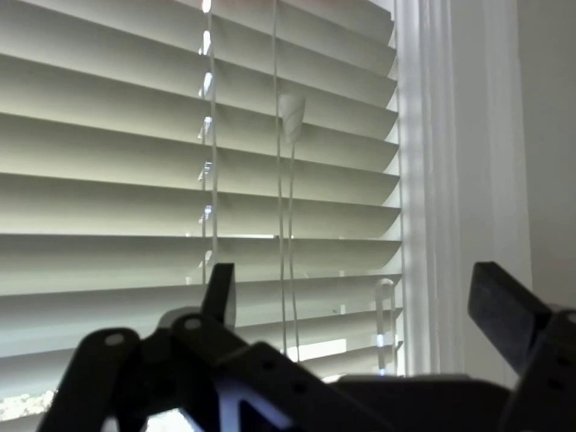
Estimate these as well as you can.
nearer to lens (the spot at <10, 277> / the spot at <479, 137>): the spot at <10, 277>
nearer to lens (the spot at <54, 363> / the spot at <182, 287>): the spot at <54, 363>
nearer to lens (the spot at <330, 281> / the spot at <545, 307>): the spot at <545, 307>
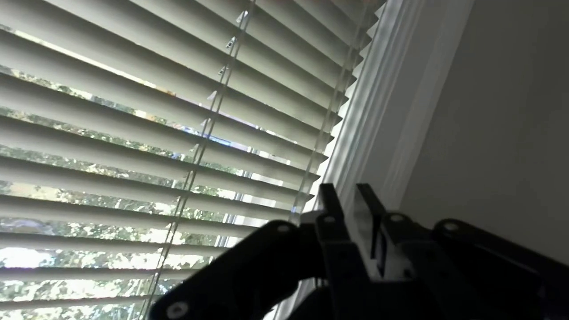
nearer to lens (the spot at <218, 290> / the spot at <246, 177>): the spot at <218, 290>
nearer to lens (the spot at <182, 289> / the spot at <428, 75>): the spot at <182, 289>
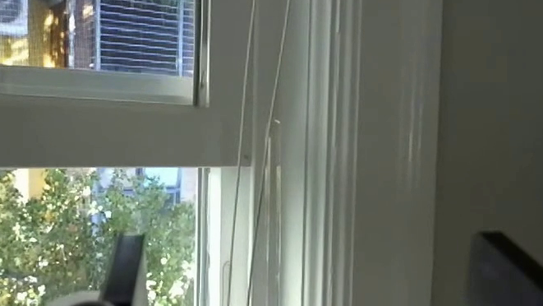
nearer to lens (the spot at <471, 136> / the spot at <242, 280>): the spot at <242, 280>
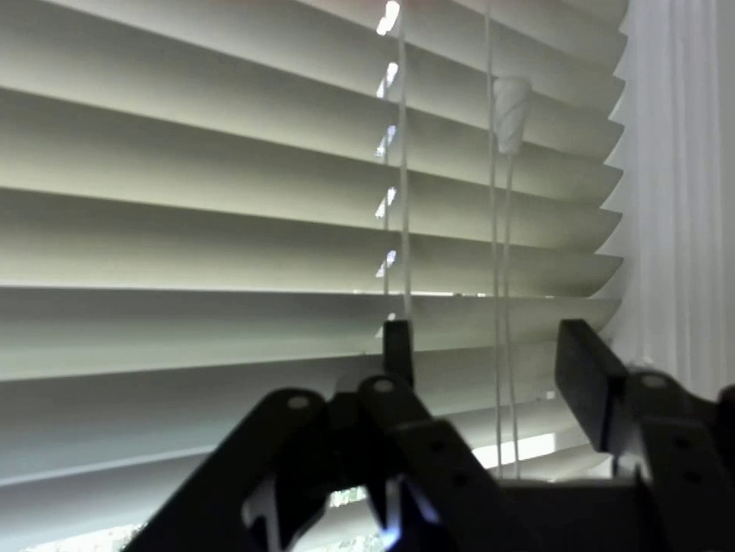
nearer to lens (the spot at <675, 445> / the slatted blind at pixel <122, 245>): the spot at <675, 445>
